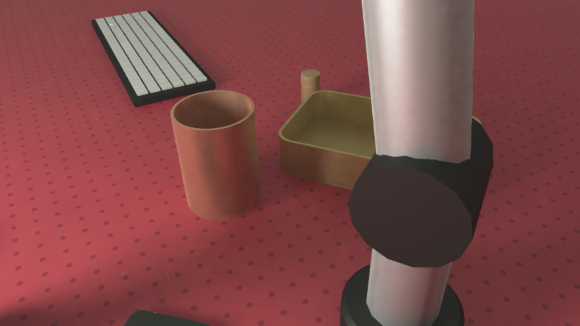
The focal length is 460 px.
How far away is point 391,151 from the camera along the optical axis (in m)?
0.259

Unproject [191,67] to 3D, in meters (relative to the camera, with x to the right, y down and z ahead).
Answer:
(-0.167, -0.162, 0.782)

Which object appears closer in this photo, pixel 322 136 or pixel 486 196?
pixel 486 196

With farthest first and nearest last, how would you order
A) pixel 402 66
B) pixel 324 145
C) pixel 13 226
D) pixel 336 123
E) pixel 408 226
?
pixel 336 123
pixel 324 145
pixel 13 226
pixel 408 226
pixel 402 66

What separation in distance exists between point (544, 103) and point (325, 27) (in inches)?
18.35

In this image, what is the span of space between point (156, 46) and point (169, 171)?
0.389m

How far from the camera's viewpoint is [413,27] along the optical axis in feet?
0.707

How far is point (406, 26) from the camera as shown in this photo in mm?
216

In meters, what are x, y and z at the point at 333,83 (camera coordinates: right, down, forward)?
(0.072, -0.131, 0.758)

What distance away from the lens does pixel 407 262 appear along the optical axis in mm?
280

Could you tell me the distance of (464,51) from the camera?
227 millimetres

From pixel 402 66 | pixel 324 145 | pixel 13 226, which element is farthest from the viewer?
pixel 324 145

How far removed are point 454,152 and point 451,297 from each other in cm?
16.0

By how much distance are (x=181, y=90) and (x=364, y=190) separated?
0.520 metres

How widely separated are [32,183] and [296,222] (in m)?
0.324

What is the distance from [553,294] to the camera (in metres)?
0.403

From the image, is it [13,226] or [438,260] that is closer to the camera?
[438,260]

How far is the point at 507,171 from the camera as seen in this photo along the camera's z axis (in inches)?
21.66

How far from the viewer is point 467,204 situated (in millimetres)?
242

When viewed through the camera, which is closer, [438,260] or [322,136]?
[438,260]

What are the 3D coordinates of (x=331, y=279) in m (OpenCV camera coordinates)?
(0.038, 0.107, 0.422)

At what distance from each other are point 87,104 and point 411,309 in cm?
59.3

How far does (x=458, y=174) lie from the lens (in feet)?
0.816
